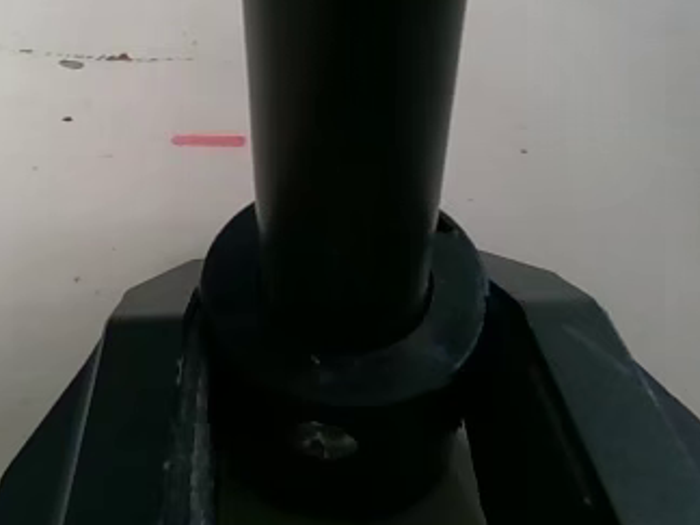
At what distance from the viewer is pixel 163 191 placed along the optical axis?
124mm

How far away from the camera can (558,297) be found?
79 millimetres

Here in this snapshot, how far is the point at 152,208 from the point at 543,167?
59 mm

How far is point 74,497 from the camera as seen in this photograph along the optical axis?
2.38 inches

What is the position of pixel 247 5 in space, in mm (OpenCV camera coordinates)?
(-7, -18, 59)

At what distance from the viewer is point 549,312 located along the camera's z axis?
76 millimetres

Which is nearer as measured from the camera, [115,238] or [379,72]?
[379,72]

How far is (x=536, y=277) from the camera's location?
8.4 cm

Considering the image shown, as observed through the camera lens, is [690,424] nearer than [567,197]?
Yes

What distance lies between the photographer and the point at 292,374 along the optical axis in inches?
2.93

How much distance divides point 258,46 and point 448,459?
52mm

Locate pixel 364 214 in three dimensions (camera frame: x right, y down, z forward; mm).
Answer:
(1, -4, 66)

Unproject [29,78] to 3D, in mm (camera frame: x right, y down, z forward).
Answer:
(-55, -32, 140)

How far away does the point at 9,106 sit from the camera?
0.439ft

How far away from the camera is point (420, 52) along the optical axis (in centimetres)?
5.9

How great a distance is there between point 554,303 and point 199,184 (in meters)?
0.064

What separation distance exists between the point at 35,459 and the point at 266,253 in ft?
0.084

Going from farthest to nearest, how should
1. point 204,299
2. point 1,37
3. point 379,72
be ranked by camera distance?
point 1,37, point 204,299, point 379,72

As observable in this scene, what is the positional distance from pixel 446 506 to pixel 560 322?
2.9 cm

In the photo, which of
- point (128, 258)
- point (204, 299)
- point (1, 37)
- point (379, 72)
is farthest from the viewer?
point (1, 37)

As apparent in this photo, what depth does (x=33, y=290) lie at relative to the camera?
0.110 metres
